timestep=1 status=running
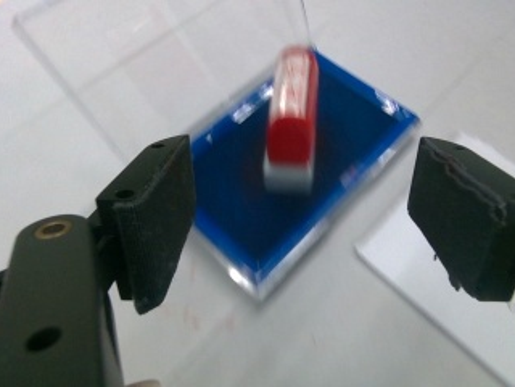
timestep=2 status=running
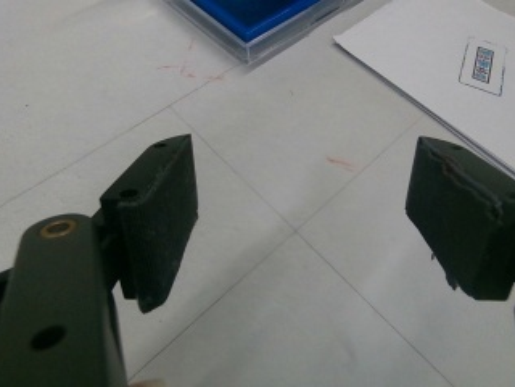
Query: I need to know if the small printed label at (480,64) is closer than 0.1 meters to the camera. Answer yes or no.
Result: No.
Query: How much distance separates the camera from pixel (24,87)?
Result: Seen from the camera, pixel (24,87) lies at a depth of 0.189 meters.
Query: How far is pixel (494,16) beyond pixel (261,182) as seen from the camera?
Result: With pixel (261,182) set to zero depth, pixel (494,16) sits at 0.053 meters.
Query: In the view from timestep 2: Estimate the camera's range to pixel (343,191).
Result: Pixel (343,191) has a depth from the camera of 0.159 meters.
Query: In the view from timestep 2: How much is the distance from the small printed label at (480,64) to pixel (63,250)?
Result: The direct distance between the small printed label at (480,64) and pixel (63,250) works out to 0.224 meters.
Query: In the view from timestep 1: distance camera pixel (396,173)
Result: The camera is separated from pixel (396,173) by 0.196 meters.
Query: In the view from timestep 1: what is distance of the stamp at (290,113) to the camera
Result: The camera is separated from the stamp at (290,113) by 0.146 meters.
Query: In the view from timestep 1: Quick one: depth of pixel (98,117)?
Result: Along the camera's viewing axis, pixel (98,117) is 0.225 meters out.
